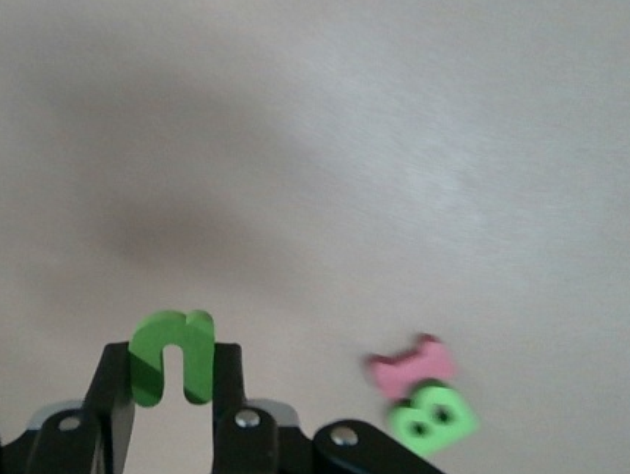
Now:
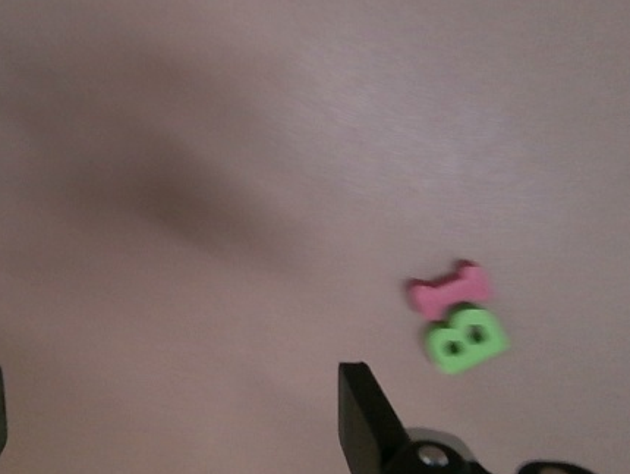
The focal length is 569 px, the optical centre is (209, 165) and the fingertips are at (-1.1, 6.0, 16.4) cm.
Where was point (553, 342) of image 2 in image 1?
[526, 421]
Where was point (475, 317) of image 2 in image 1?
[440, 396]
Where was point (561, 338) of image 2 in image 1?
[535, 416]
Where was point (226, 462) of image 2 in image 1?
out of view
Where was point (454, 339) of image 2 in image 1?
[419, 420]
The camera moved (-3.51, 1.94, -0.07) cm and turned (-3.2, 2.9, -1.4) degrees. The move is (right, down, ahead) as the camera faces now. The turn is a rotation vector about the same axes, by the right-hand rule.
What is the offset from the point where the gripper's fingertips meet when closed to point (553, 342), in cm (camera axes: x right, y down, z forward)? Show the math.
Match in image 1: (526, 421)
Lens distortion: small
With the camera's turn undone = (526, 421) rotated by (3.2, -2.9, 1.4) degrees = (477, 385)
Disparity in x = 477 - 553 = -76 px
Pixels from centre = 477 - 209 = 268 px
Depth = (focal length · move right - pixels from centre · move ahead) / disparity = (569 · (-3.51) - 268 · (-0.07)) / (-76) = (-1997.19 - (-18.76)) / (-76) = -1978.43 / (-76) = 26.0 cm
Right of the camera ≈ 15.9 cm
Down from the camera ≈ 8.2 cm
From the fingertips = (right, down, depth) - fingertips = (15.9, 8.2, 26.0) - (-1.1, 6.0, 16.4) = (17.0, 2.2, 9.6) cm
Is that point where the fingertips would close? no
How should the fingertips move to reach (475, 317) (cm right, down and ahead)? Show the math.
Match in image 1: (440, 396)
Lens distortion: small
With the camera's turn undone = (440, 396) rotated by (3.2, -2.9, 1.4) degrees = (398, 361)
Disparity in x = 398 - 475 = -77 px
Pixels from centre = 398 - 209 = 189 px
Depth = (focal length · move right - pixels from centre · move ahead) / disparity = (569 · (-3.51) - 189 · (-0.07)) / (-77) = (-1997.19 - (-13.23)) / (-77) = -1983.96 / (-77) = 25.8 cm
Right of the camera ≈ 12.2 cm
Down from the camera ≈ 7.0 cm
From the fingertips = (right, down, depth) - fingertips = (12.2, 7.0, 25.8) - (-1.1, 6.0, 16.4) = (13.3, 1.0, 9.4) cm
Is that point where the fingertips would close? no
